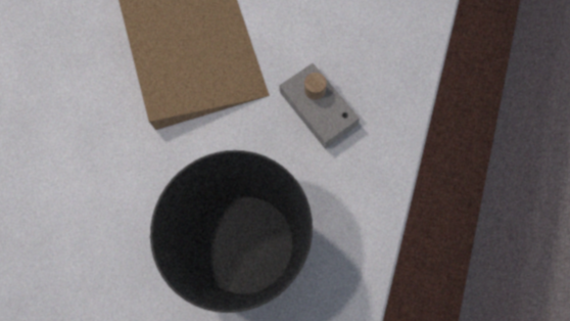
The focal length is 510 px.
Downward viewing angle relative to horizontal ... 73°
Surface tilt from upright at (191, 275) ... 13°
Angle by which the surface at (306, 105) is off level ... 0°
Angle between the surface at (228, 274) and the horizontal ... 0°
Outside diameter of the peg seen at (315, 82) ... 2 centimeters
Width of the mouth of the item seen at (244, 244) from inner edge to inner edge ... 10 centimeters
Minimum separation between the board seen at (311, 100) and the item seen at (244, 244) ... 6 centimeters
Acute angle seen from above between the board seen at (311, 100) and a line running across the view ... 54°
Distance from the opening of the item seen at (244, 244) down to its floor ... 8 centimeters
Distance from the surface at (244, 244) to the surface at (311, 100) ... 13 centimeters
